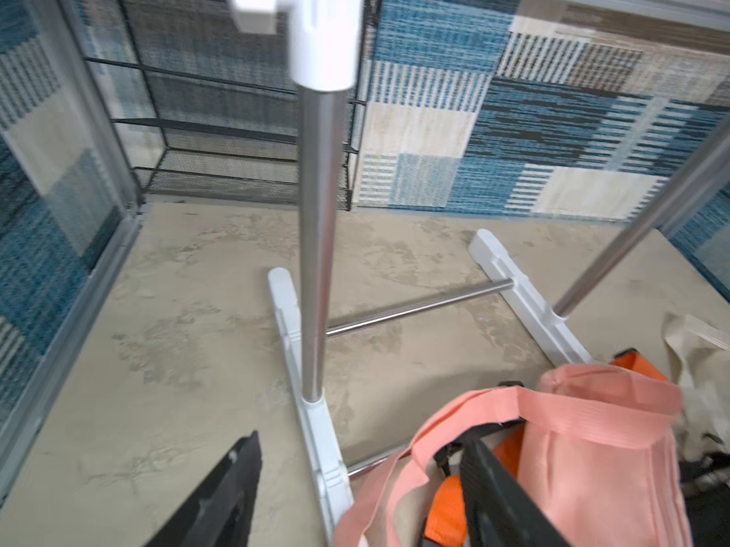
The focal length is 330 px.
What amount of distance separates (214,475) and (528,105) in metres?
0.687

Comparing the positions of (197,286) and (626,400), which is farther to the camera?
(197,286)

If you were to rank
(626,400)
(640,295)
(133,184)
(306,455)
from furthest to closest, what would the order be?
(640,295)
(133,184)
(306,455)
(626,400)

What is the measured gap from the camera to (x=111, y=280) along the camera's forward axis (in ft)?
1.607

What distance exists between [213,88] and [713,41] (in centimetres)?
81.3

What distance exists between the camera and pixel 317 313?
0.232 metres

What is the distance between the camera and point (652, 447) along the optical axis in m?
0.307

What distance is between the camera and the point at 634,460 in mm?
310

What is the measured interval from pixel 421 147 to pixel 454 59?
0.466 feet

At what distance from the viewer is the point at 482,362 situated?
483 mm

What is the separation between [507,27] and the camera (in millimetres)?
495

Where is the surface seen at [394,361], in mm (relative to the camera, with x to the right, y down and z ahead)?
(41, 116, 464)

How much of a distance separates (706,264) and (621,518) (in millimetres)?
726

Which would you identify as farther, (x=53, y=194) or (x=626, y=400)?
(x=53, y=194)

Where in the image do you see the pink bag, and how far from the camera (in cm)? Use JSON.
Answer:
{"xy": [594, 469], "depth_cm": 31.9}

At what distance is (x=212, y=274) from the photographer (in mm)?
518

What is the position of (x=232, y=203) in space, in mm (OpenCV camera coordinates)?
(-253, -126, 627)

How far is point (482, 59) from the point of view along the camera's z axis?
0.522 meters
